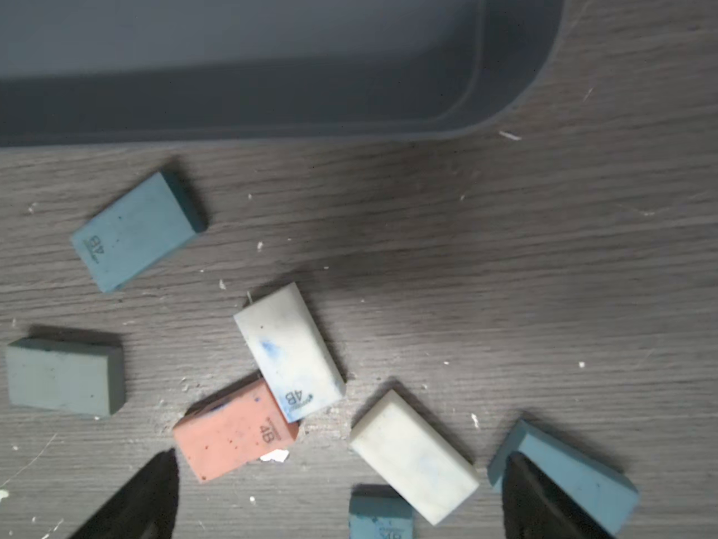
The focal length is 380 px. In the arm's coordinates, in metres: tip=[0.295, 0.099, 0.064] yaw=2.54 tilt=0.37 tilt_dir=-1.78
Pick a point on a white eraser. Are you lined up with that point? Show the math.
White eraser: at (396, 442)
Spot straight below the gripper: (369, 377)
Error right in the picture ~ 0.011 m
Error up in the picture ~ -0.019 m
Picture right, in the arm's axes = (cos(yaw), sin(yaw)) = (cos(2.54), sin(2.54)) = (-0.824, 0.566)
Picture up, in the arm's axes = (-sin(yaw), cos(yaw)) = (-0.566, -0.824)
Move = error right * picture right + error up * picture up = 0.011 * (-0.824, 0.566) + (-0.019) * (-0.566, -0.824) = (0.002, 0.022) m
Goal = tip + move = (0.295, 0.099) + (0.002, 0.022) = (0.297, 0.121) m
Distance to move = sqrt(0.002**2 + 0.022**2) = 0.022 m
Lined up (within 0.02 m)? 0.022 >= 0.02, so no
